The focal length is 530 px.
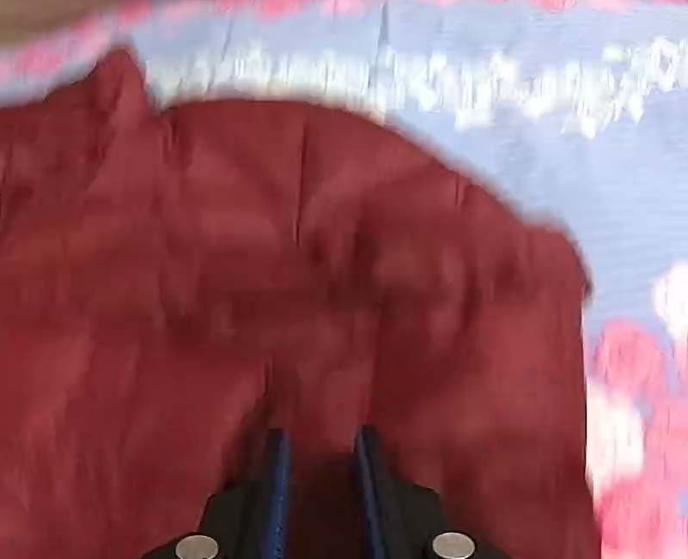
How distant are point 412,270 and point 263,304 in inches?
1.94

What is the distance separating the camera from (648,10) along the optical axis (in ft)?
0.951

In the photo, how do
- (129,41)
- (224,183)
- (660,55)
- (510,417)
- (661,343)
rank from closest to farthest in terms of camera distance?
1. (510,417)
2. (661,343)
3. (224,183)
4. (660,55)
5. (129,41)

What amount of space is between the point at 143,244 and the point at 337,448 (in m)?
0.106

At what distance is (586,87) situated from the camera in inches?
10.10

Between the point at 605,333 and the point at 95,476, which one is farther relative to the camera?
the point at 605,333

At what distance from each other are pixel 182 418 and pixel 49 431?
0.047 metres

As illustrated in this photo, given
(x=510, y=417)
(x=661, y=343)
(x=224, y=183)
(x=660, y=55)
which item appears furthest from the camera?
(x=660, y=55)

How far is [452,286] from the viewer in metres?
0.158

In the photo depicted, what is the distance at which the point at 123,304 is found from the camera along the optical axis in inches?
6.83

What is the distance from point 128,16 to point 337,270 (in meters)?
0.314

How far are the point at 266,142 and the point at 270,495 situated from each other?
6.14 inches

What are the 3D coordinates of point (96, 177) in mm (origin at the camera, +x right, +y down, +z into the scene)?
(-105, -45, 206)

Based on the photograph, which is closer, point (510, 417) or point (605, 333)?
point (510, 417)

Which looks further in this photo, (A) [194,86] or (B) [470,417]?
(A) [194,86]

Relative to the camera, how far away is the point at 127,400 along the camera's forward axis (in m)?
0.150

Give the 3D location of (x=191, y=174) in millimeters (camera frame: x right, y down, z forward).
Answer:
(-61, -43, 205)

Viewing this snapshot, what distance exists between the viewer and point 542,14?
0.981 feet

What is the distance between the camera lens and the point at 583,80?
26.0 centimetres

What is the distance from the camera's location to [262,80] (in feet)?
0.891

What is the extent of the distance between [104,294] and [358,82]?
17.3 centimetres

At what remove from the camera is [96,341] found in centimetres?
16.4

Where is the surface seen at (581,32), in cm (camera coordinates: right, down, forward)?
(15.0, -15.8, 28.4)
